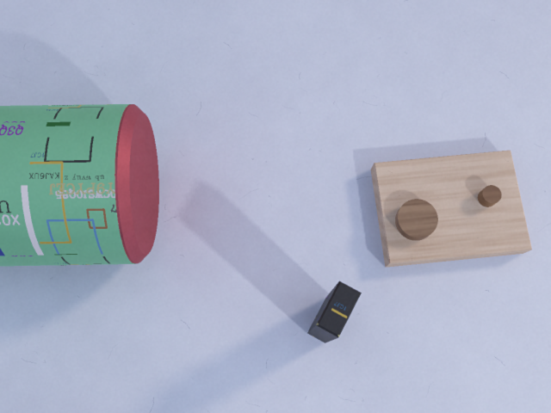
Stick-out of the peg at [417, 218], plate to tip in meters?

0.007

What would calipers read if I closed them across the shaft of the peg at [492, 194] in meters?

0.010

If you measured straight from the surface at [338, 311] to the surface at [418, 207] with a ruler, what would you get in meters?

0.085

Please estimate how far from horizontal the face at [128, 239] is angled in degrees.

68

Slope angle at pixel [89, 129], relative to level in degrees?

23

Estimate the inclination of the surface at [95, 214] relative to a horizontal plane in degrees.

36

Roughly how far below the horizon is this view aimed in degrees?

75

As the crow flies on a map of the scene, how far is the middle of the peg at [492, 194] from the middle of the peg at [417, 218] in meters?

0.040

